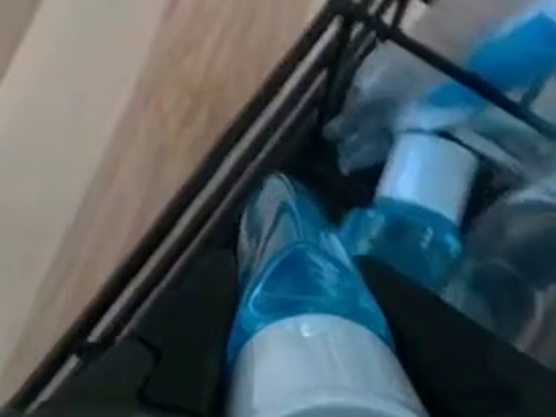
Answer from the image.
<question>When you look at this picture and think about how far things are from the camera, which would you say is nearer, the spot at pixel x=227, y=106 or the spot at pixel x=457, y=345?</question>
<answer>spot at pixel x=457, y=345</answer>
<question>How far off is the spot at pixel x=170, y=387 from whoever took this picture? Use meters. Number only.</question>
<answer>0.064</answer>
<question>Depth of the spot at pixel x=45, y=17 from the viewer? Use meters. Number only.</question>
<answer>0.219</answer>
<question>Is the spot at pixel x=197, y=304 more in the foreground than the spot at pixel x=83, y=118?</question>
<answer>Yes</answer>
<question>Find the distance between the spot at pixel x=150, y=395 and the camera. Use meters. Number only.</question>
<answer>0.062</answer>
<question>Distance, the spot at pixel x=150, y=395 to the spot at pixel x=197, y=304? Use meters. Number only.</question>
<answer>0.023</answer>
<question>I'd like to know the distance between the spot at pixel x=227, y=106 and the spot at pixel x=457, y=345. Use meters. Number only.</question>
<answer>0.152</answer>
